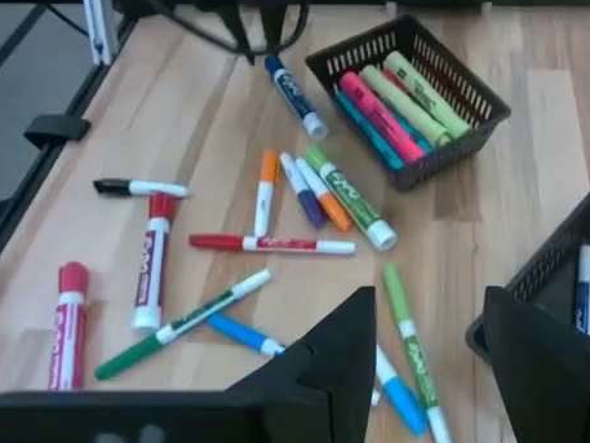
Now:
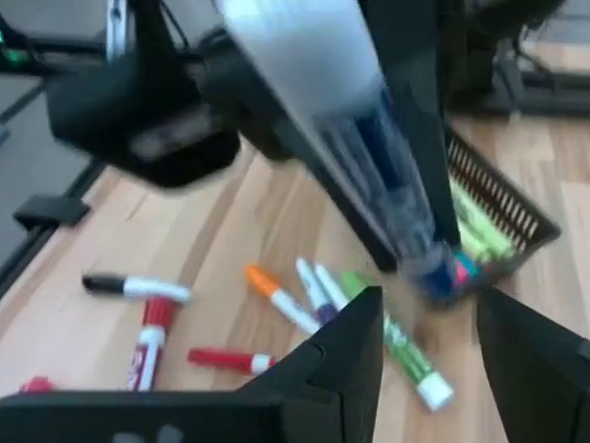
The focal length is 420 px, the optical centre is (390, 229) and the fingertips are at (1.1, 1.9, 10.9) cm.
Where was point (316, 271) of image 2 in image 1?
[297, 163]
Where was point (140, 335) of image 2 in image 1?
[148, 224]
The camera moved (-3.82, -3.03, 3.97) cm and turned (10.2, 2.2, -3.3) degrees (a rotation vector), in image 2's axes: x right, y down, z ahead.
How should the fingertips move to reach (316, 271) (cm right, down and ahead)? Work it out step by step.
In image 1: (297, 163)
Lens distortion: small
With the camera's turn undone = (297, 163) rotated by (-10.2, -2.2, 3.3) degrees = (283, 232)
Disparity in y = 232 - 271 = -39 px
Pixels from centre = 232 - 229 = 3 px
Depth = (focal length · move down - pixels from centre · move ahead) / disparity = (420 · (-3.03) - 3 · 3.97) / (-39) = (-1272.6 - 11.91) / (-39) = -1284.51 / (-39) = 32.9 cm
Right of the camera = (x - centre x) · depth / focal length = (316 - 390) · 32.9 / 420 = -5.8 cm
Down from the camera = (y - centre y) · depth / focal length = (271 - 229) · 32.9 / 420 = 3.3 cm
From the fingertips = (right, down, depth) - fingertips = (-5.8, 3.3, 32.9) - (1.1, 1.9, 10.9) = (-6.9, 1.4, 22.0) cm
Between the fingers? no
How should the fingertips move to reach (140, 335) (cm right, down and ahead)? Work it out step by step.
In image 1: (148, 224)
Lens distortion: small
With the camera's turn undone = (148, 224) rotated by (-10.2, -2.2, 3.3) degrees = (122, 285)
Disparity in y = 285 - 335 = -50 px
Pixels from centre = 285 - 229 = 56 px
Depth = (focal length · move down - pixels from centre · move ahead) / disparity = (420 · (-3.03) - 56 · 3.97) / (-50) = (-1272.6 - 222.32) / (-50) = -1494.92 / (-50) = 29.9 cm
Right of the camera ≈ -18.0 cm
Down from the camera ≈ 7.6 cm
From the fingertips = (right, down, depth) - fingertips = (-18.0, 7.6, 29.9) - (1.1, 1.9, 10.9) = (-19.1, 5.7, 19.0) cm
Between the fingers? no
